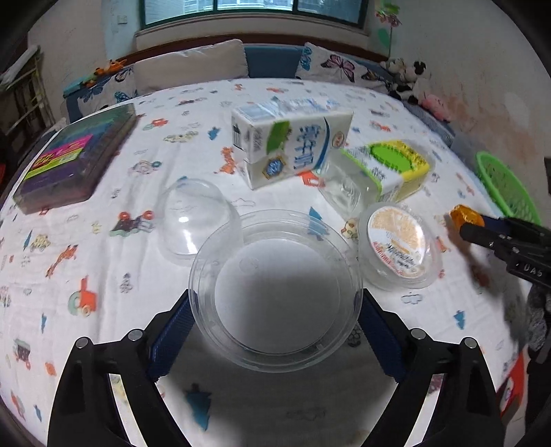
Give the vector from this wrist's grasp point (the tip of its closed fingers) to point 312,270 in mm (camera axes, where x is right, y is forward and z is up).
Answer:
(23, -2, 13)

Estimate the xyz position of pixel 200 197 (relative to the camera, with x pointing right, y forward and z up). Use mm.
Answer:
(-61, 163, 30)

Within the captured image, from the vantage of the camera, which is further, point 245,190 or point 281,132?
point 245,190

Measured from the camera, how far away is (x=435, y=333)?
0.12m

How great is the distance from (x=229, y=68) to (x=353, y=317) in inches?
45.01

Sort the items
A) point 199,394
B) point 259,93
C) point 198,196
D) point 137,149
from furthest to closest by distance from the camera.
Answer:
point 259,93 > point 137,149 > point 198,196 > point 199,394

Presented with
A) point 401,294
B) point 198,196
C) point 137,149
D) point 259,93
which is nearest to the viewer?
point 401,294

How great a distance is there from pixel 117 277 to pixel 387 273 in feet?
0.62

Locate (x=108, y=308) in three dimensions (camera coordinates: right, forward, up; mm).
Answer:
(-122, 112, -55)

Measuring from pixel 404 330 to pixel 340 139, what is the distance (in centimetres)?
17.9

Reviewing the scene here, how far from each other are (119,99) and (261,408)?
4.349ft

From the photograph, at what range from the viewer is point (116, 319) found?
0.11 m

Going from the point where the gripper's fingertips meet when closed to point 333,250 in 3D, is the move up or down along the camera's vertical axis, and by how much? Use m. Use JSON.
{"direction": "up", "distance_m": 0.024}

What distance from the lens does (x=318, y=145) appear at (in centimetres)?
18.2

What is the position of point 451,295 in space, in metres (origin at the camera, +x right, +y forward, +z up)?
(0.158, 0.135, -0.055)

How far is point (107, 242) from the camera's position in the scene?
0.14 m

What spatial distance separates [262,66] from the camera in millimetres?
893

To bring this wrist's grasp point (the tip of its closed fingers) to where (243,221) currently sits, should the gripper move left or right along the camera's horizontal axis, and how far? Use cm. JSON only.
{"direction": "left", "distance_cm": 2.0}

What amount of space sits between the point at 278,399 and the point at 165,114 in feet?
1.33

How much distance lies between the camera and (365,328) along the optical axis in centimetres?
9.6

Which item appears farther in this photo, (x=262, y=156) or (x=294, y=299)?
(x=262, y=156)

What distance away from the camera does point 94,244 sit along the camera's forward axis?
5.58 inches

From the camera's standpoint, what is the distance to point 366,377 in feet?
0.34

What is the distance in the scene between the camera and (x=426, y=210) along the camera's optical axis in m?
0.19

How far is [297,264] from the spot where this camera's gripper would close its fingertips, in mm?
21

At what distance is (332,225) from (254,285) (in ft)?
0.27
